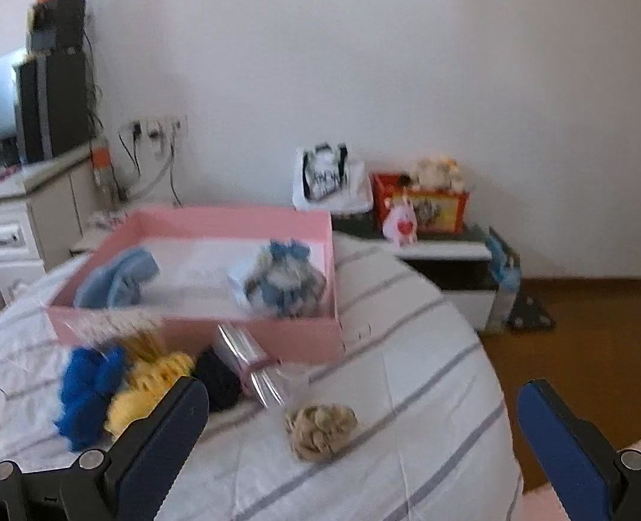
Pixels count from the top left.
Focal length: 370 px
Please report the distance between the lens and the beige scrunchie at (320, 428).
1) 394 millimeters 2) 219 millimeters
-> 2
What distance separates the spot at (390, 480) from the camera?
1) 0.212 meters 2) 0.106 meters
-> 1
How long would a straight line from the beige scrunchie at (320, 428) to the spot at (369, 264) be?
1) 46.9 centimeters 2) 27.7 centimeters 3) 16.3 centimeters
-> 2
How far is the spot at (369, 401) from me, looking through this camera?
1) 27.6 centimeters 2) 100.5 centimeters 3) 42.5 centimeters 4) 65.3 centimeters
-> 1
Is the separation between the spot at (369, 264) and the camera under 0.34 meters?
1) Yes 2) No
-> 2
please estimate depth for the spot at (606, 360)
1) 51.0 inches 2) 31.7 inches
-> 1
